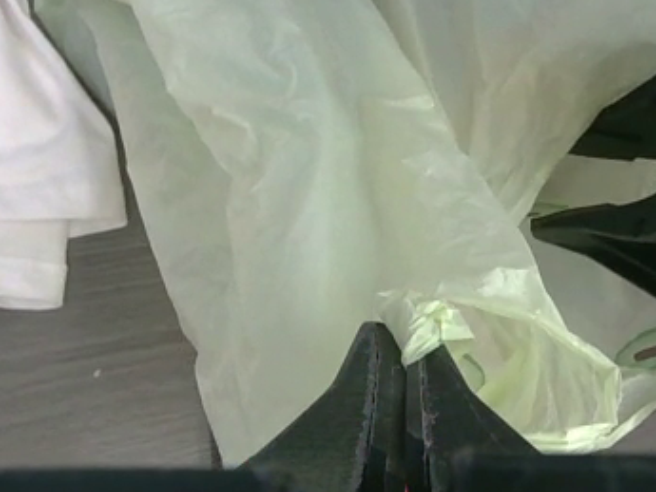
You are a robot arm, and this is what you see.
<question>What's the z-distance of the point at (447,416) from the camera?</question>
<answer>9.3 centimeters.</answer>
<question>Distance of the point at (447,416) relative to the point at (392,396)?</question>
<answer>1.3 centimeters.</answer>
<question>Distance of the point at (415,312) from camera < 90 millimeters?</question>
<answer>No.</answer>
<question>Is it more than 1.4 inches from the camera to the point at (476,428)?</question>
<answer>Yes.</answer>
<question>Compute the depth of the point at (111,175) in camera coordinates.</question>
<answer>38.9 centimeters.</answer>
